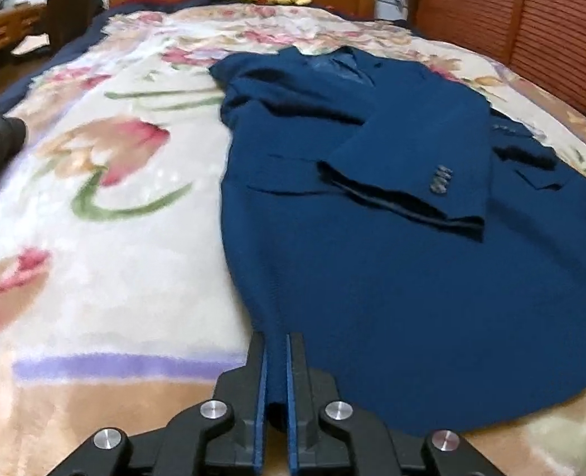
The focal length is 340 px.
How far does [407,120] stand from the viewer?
0.35 meters

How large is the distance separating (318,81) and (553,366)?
36.8cm

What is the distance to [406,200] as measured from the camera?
23.6 cm

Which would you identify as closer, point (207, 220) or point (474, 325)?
point (474, 325)

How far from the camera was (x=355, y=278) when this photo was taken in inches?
7.02

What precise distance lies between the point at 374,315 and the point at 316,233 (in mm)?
68

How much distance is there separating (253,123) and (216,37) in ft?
2.30

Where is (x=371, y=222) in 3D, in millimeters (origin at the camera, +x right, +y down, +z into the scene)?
(51, -11, 221)

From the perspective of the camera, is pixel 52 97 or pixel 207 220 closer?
pixel 207 220

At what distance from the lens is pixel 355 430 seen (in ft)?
0.22

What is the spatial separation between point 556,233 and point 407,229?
152 mm

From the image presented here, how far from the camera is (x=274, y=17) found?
4.068 feet

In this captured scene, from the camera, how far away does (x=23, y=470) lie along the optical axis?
77 mm

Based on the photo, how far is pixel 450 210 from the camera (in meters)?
0.23

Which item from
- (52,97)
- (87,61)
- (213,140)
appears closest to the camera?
(213,140)

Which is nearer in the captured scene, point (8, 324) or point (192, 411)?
point (192, 411)

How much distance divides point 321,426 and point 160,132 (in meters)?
0.32

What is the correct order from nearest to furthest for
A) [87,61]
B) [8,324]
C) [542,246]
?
1. [8,324]
2. [542,246]
3. [87,61]

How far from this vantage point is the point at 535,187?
30.3cm

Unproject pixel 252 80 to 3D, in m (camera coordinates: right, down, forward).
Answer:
(-0.046, -0.187, 0.377)

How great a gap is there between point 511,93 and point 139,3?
1.52 m

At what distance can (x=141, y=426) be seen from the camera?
0.10 metres

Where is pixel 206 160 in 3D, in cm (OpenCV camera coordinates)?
(-7.3, -6.6, 28.3)
